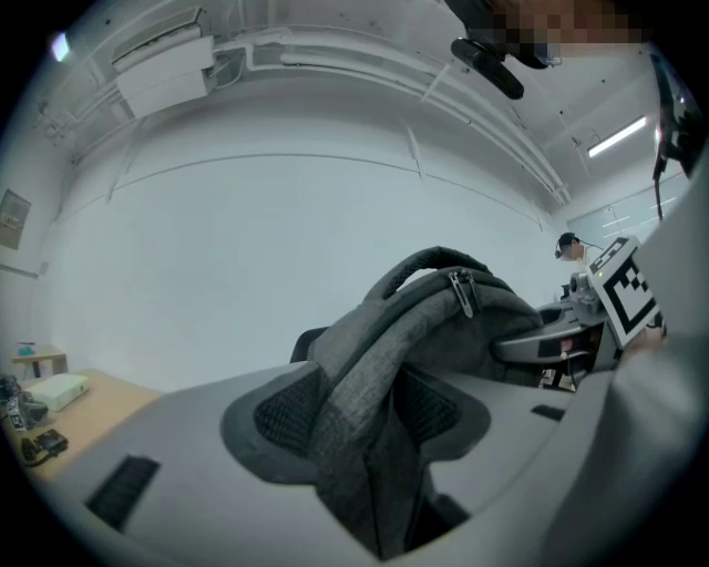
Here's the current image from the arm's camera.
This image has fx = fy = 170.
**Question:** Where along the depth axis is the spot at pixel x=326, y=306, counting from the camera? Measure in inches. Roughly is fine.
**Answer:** 30 in.

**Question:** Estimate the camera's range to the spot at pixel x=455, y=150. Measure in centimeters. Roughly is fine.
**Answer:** 130 cm.

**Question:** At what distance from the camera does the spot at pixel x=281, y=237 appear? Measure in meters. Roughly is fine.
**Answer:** 0.75 m.

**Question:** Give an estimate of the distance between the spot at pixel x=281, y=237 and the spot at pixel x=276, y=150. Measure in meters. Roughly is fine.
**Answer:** 0.62 m.

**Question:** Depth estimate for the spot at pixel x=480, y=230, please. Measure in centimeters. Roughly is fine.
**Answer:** 114 cm.

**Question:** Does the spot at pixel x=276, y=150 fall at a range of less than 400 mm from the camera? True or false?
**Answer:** False.

